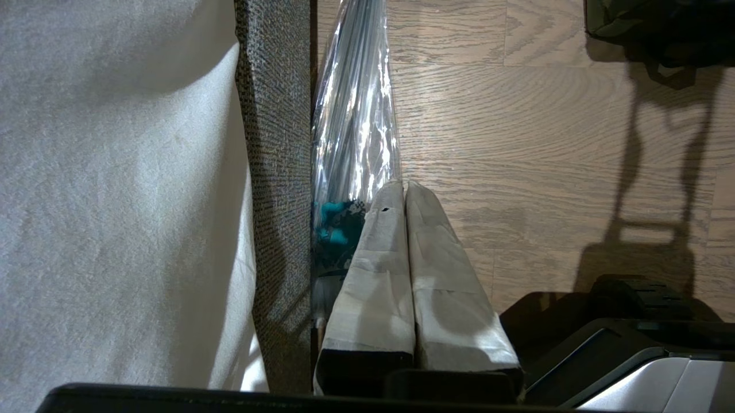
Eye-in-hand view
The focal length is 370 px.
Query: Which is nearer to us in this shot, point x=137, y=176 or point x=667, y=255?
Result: Point x=137, y=176
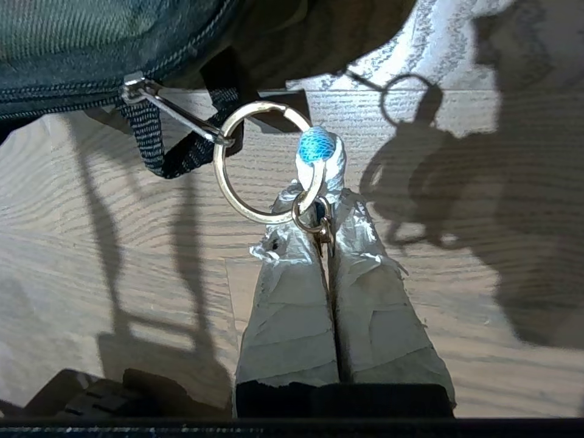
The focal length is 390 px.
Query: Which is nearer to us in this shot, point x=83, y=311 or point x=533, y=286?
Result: Point x=533, y=286
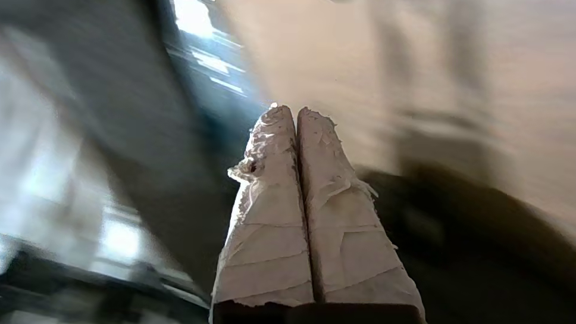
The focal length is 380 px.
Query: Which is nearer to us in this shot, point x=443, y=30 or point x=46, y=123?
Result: Point x=443, y=30
